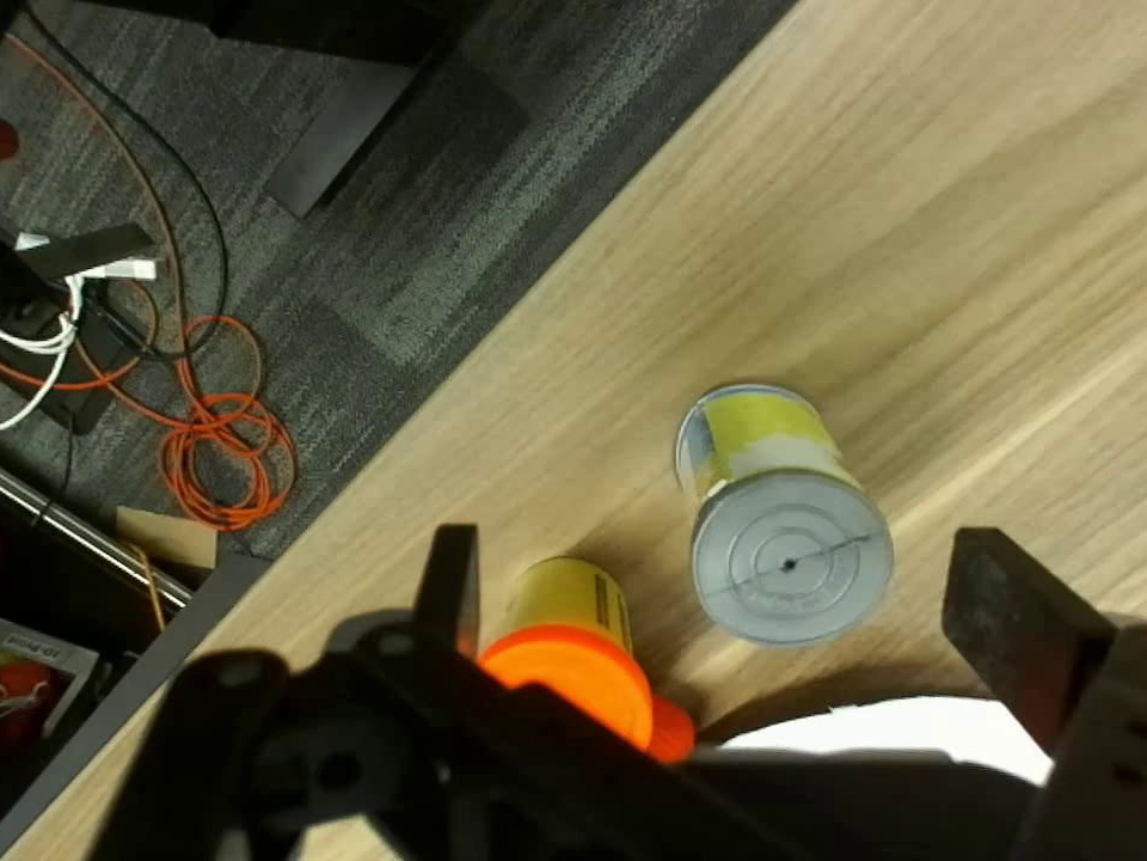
For a two-finger grasp, how wide is the metal can @ 789,539, in cm? No need to be exact.
Around 4 cm
